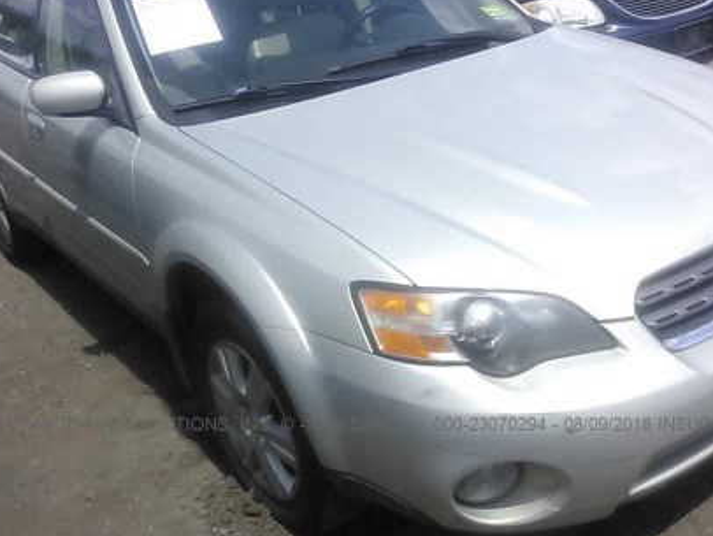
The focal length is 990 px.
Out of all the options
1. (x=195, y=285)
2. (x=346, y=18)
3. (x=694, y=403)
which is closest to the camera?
(x=694, y=403)

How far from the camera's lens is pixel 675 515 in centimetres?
286

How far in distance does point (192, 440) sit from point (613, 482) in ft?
5.74

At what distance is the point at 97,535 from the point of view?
10.6 feet

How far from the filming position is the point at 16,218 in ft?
16.4

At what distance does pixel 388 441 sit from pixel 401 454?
41mm

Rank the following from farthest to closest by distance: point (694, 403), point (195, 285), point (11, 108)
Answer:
point (11, 108), point (195, 285), point (694, 403)

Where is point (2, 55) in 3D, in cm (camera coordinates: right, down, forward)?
(-160, -97, 456)

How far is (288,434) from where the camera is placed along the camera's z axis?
2750 mm

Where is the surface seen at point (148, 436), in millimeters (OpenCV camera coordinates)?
(-754, 611, 3704)

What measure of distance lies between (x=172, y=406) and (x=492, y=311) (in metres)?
1.90

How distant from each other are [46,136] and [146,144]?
0.95 metres

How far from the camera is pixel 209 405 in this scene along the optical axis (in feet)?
10.6

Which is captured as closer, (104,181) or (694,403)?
(694,403)

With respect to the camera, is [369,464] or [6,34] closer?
[369,464]

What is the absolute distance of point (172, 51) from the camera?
131 inches

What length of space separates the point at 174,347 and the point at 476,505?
127 cm

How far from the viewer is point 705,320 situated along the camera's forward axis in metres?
2.45

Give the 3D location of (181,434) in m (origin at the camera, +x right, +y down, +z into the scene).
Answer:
(-0.63, 0.60, 3.68)

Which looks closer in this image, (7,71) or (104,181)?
(104,181)

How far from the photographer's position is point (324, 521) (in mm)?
2890

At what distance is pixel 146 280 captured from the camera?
131 inches

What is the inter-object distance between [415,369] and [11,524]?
176 cm
